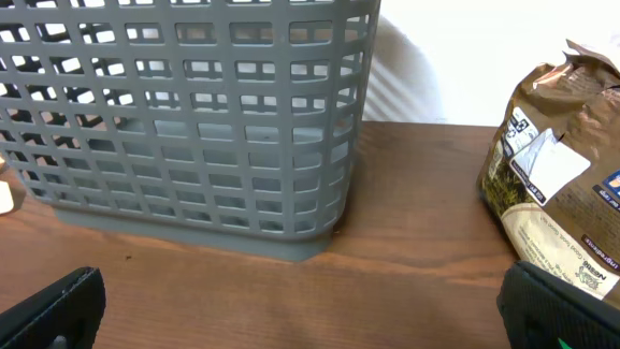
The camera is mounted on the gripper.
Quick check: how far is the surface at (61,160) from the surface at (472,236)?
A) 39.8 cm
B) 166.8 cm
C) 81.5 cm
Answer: A) 39.8 cm
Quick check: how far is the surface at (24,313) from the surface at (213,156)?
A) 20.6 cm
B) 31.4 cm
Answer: A) 20.6 cm
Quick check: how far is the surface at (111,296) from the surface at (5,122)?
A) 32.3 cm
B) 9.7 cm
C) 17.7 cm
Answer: C) 17.7 cm
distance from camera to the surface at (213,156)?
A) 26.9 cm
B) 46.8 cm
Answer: A) 26.9 cm
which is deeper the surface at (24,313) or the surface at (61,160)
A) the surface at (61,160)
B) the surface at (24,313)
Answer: A) the surface at (61,160)
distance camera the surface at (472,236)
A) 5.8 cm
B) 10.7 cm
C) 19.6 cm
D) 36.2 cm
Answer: D) 36.2 cm
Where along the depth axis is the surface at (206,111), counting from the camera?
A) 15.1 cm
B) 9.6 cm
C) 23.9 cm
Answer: C) 23.9 cm
